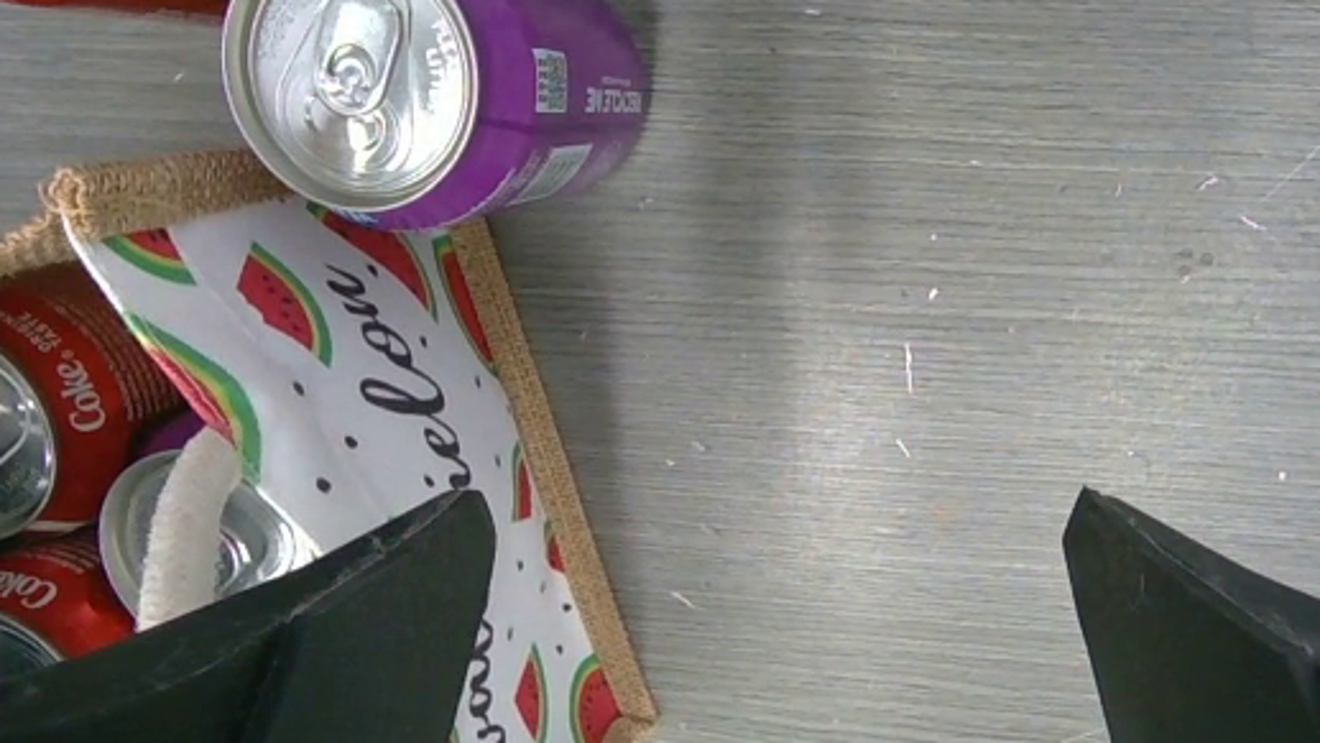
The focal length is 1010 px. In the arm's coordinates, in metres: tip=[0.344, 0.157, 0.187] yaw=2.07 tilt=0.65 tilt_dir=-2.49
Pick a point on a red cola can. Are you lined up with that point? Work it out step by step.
Red cola can: pixel (75, 386)
Where the gripper would land, going straight down: (846, 329)
Error right in the image ≈ -0.174 m
Error up in the image ≈ 0.001 m
Image right, in the arm's axes = (cos(yaw), sin(yaw)) = (cos(2.07), sin(2.07)) = (-0.479, 0.878)
Image up, in the arm's axes = (-sin(yaw), cos(yaw)) = (-0.878, -0.479)
Move = error right × image right + error up × image up = -0.174 × (-0.479, 0.878) + 0.001 × (-0.878, -0.479) = (0.082, -0.153) m
Target = tip + move = (0.344, 0.157) + (0.082, -0.153) = (0.426, 0.004) m
Length of the move = √(0.082² + (-0.153)²) = 0.174 m
Lined up (within 0.02 m)? 0.174 ≥ 0.02, so no
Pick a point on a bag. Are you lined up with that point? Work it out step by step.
Bag: pixel (312, 315)
Where the gripper would land, going straight down: (846, 329)
Error right in the image ≈ -0.114 m
Error up in the image ≈ 0.018 m
Image right, in the arm's axes = (cos(yaw), sin(yaw)) = (cos(2.07), sin(2.07)) = (-0.479, 0.878)
Image up, in the arm's axes = (-sin(yaw), cos(yaw)) = (-0.878, -0.479)
Move = error right × image right + error up × image up = -0.114 × (-0.479, 0.878) + 0.018 × (-0.878, -0.479) = (0.039, -0.109) m
Target = tip + move = (0.344, 0.157) + (0.039, -0.109) = (0.383, 0.048) m
Length of the move = √(0.039² + (-0.109)²) = 0.116 m
Lined up (within 0.02 m)? 0.116 ≥ 0.02, so no
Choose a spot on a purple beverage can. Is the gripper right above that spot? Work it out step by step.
Purple beverage can: pixel (427, 80)
Where the gripper would land, going straight down: (846, 329)
Error right in the image ≈ -0.077 m
Error up in the image ≈ 0.067 m
Image right, in the arm's axes = (cos(yaw), sin(yaw)) = (cos(2.07), sin(2.07)) = (-0.479, 0.878)
Image up, in the arm's axes = (-sin(yaw), cos(yaw)) = (-0.878, -0.479)
Move = error right × image right + error up × image up = -0.077 × (-0.479, 0.878) + 0.067 × (-0.878, -0.479) = (-0.022, -0.100) m
Target = tip + move = (0.344, 0.157) + (-0.022, -0.100) = (0.322, 0.057) m
Length of the move = √((-0.022)² + (-0.100)²) = 0.102 m
Lined up (within 0.02 m)? 0.102 ≥ 0.02, so no
